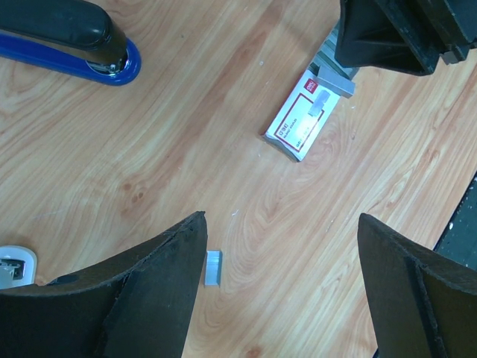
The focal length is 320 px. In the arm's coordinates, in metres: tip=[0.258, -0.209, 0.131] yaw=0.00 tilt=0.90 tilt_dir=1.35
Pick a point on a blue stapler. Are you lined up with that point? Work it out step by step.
Blue stapler: at (60, 35)
Going straight down, the gripper lands at: (241, 199)
Offset right in the picture ≈ -0.110 m
Offset up in the picture ≈ 0.095 m
Picture right, in the arm's axes = (cos(yaw), sin(yaw)) = (cos(0.00), sin(0.00)) = (1.000, 0.000)
Picture up, in the arm's axes = (-sin(yaw), cos(yaw)) = (0.000, 1.000)
Move = offset right × picture right + offset up × picture up = -0.110 × (1.000, 0.000) + 0.095 × (0.000, 1.000) = (-0.110, 0.095) m
New position = tip + move = (0.258, -0.209) + (-0.110, 0.095) = (0.148, -0.114) m
Length of the move = √((-0.110)² + 0.095²) = 0.145 m
Lined up (within 0.02 m)? 0.145 ≥ 0.02, so no
